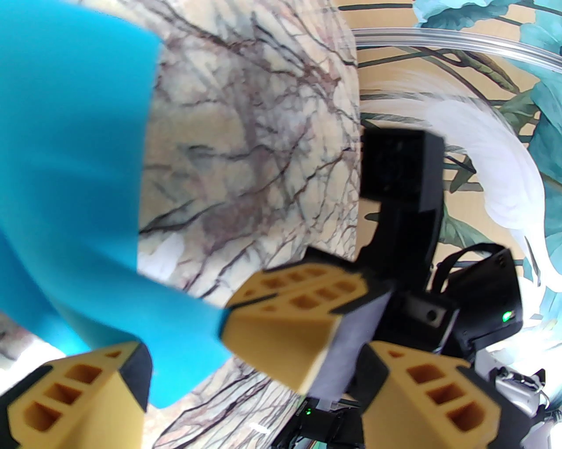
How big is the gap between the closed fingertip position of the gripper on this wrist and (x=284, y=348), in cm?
1.6

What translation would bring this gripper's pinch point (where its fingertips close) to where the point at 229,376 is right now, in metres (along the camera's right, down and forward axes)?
(-0.015, 0.090, 0.126)

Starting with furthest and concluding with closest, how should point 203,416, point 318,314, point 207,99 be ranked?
point 203,416 → point 207,99 → point 318,314

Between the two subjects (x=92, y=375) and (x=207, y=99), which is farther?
(x=207, y=99)

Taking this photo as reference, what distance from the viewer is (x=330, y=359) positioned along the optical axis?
9.8 centimetres

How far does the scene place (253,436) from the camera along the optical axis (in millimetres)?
273

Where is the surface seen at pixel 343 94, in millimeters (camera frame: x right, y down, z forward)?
(146, -201, 437)

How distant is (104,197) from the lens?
11.6 centimetres

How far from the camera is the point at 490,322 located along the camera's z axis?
0.434ft

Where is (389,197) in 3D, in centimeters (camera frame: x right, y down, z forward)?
(6.8, -0.9, 13.7)

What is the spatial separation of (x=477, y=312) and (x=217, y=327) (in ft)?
0.556

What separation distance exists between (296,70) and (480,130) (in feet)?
1.660

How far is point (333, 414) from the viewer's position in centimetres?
40.1

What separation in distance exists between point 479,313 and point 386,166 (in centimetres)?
12.3

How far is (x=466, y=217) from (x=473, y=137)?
0.594ft

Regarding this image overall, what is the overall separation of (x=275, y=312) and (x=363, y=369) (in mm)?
38

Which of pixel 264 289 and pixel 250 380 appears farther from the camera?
pixel 250 380

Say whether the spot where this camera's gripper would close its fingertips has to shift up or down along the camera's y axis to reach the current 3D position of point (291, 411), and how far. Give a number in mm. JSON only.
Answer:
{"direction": "down", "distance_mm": 264}

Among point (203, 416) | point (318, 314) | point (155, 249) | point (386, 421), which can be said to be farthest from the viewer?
point (203, 416)

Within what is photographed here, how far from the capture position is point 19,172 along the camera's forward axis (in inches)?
3.15

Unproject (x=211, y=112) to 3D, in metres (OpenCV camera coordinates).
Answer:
(-0.027, -0.064, 0.173)

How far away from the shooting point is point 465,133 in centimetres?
49.8

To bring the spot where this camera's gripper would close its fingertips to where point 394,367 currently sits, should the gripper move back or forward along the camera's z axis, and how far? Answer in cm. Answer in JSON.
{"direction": "back", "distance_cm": 2.5}

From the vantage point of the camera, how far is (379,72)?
579 mm

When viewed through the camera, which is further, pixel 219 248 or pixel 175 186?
pixel 219 248

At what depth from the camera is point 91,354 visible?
0.074 m

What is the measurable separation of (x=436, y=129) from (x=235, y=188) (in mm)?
561
